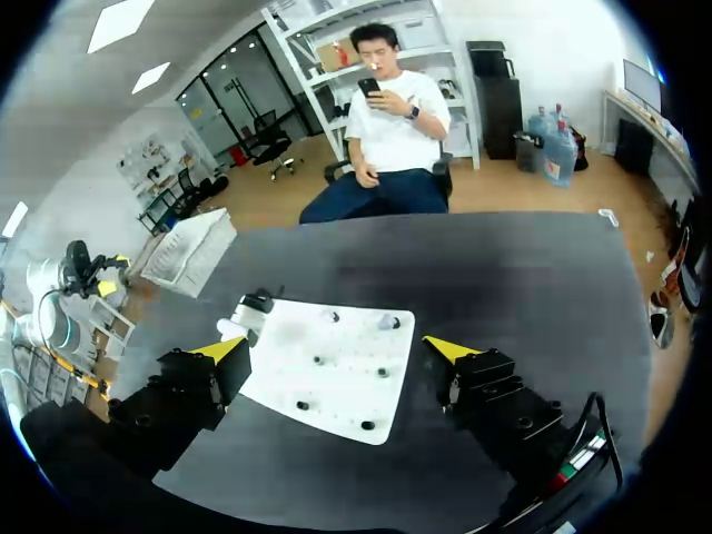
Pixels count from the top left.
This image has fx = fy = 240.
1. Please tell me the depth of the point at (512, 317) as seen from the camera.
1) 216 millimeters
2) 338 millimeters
1)
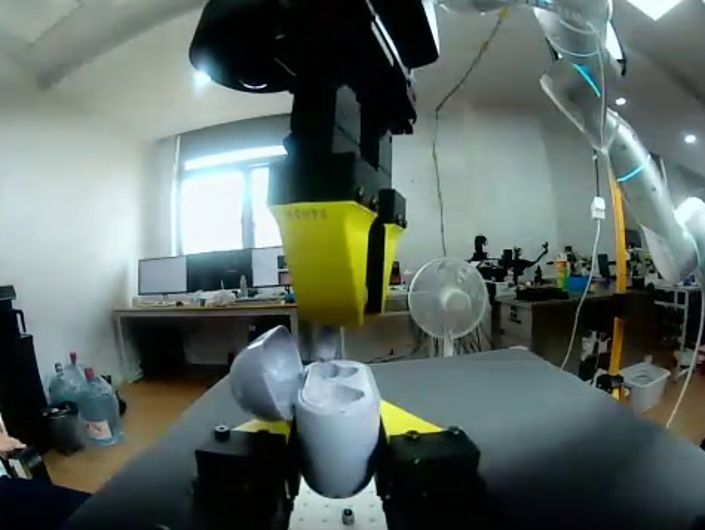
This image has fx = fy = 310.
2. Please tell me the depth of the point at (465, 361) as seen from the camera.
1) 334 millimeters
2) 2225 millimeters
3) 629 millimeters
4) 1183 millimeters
3)
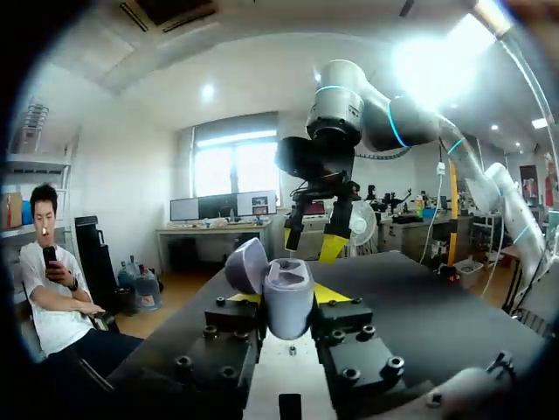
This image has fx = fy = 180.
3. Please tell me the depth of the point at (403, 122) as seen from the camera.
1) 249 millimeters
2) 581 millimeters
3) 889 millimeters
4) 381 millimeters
1)
